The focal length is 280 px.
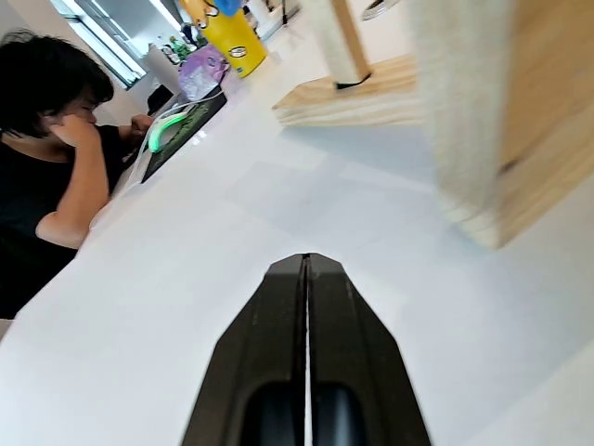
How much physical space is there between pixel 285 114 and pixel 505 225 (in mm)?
227

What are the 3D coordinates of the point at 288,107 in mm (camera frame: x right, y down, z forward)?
(-14, -125, 259)

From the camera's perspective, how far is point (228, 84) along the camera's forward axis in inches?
25.20

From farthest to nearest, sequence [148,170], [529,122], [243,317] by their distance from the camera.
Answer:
1. [148,170]
2. [529,122]
3. [243,317]

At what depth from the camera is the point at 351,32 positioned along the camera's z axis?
184mm

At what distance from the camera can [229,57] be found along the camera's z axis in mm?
546

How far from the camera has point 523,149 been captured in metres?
0.092

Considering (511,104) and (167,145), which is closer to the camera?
(511,104)

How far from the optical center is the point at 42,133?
71.0 centimetres

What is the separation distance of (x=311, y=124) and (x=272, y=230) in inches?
4.51

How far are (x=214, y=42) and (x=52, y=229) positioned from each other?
0.537 m

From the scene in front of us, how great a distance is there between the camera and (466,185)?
10.3 cm

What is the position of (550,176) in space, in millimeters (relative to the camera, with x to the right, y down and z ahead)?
(88, -24, 99)

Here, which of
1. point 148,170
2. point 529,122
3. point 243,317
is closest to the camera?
point 243,317

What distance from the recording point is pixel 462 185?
4.08 inches

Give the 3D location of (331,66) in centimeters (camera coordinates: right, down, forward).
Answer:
(2.1, -12.8, 20.5)

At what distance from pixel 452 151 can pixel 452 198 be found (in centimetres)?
2.3

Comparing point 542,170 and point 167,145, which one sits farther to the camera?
point 167,145

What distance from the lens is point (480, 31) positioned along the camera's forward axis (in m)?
0.075

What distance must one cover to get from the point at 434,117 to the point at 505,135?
0.072 ft

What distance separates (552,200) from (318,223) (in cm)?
10.6

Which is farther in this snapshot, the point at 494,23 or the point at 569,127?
the point at 569,127

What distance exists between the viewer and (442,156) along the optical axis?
10.1 cm
